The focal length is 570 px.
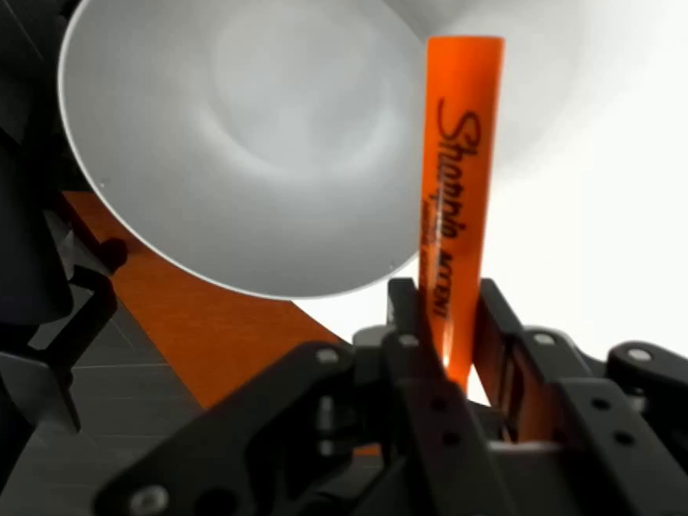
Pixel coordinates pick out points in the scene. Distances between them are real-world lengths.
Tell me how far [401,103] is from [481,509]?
0.776ft

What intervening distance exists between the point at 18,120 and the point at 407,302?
135.5 centimetres

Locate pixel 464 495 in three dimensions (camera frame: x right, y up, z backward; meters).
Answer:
(0.016, -0.031, -0.075)

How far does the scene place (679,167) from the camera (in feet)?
0.947

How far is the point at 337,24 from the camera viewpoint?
0.870 ft

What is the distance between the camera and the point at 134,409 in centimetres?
243.8

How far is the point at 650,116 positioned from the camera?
0.274 meters

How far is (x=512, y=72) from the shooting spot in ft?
0.889

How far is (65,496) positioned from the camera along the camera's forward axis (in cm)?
332.8

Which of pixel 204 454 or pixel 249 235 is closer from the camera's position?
pixel 204 454

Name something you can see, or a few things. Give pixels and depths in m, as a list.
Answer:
- orange marker [458,189]: 0.141 m

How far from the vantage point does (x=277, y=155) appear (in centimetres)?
31.9

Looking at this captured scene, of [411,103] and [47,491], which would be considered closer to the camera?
[411,103]

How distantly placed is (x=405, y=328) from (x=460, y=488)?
60 mm

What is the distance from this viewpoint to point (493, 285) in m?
0.161

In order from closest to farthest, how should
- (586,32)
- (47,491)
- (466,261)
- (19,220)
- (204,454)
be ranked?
(204,454) < (466,261) < (586,32) < (19,220) < (47,491)

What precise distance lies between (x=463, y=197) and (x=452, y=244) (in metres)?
0.013

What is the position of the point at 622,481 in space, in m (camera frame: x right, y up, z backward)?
(0.038, -0.030, -0.078)
